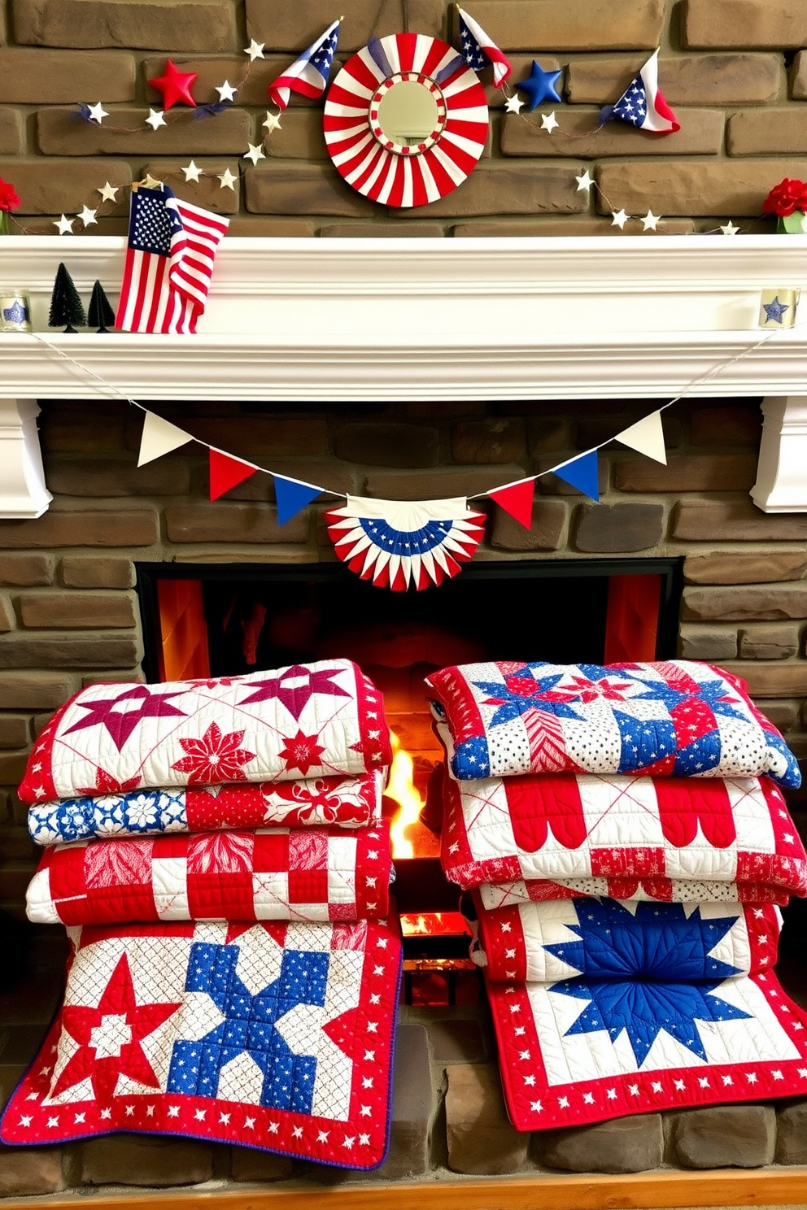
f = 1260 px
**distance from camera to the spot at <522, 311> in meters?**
2.0

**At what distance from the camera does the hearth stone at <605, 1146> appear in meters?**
1.8

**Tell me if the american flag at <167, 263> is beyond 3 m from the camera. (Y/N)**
N

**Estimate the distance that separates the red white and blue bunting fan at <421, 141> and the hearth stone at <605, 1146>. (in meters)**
1.5

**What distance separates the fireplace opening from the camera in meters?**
2.6

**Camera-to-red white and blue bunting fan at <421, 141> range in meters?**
2.0

